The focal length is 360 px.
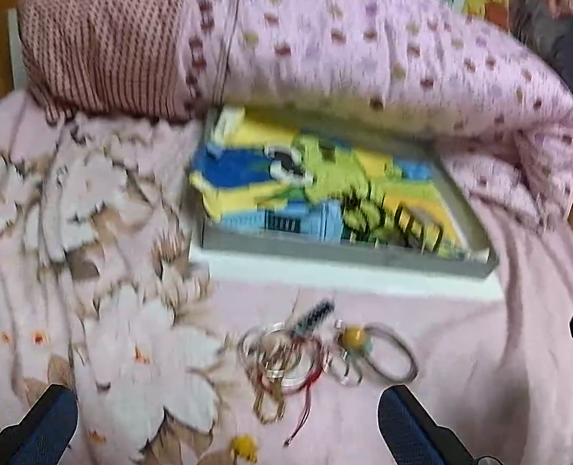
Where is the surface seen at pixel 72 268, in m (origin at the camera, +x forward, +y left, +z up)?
(0.249, 0.169, -0.025)

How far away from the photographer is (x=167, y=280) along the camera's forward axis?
0.885 ft

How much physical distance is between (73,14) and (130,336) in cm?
39.4

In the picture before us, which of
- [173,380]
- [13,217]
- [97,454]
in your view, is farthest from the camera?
[13,217]

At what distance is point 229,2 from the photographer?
1.211ft

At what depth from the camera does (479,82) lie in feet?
1.34

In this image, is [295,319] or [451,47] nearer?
[295,319]

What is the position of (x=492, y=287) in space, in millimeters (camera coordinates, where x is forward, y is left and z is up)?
(394, -261, -57)

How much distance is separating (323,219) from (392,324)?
4.35 inches

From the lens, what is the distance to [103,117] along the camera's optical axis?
0.44 meters

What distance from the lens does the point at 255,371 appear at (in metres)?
0.23

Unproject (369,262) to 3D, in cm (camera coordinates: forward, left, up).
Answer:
(34.4, -8.2, -2.7)

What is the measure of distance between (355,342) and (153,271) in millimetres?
167

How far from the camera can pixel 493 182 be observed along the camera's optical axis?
530 millimetres

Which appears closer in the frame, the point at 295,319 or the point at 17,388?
the point at 17,388

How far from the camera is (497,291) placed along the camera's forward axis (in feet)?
1.28

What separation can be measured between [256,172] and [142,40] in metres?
0.21

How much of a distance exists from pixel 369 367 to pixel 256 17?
1.284 feet

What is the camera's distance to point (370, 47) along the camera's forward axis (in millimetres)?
405

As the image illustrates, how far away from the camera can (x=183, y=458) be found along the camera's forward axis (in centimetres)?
17.4

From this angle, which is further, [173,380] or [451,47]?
[451,47]

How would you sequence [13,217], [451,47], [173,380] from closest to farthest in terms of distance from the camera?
[173,380], [13,217], [451,47]

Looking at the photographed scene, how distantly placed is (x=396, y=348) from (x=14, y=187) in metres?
0.39
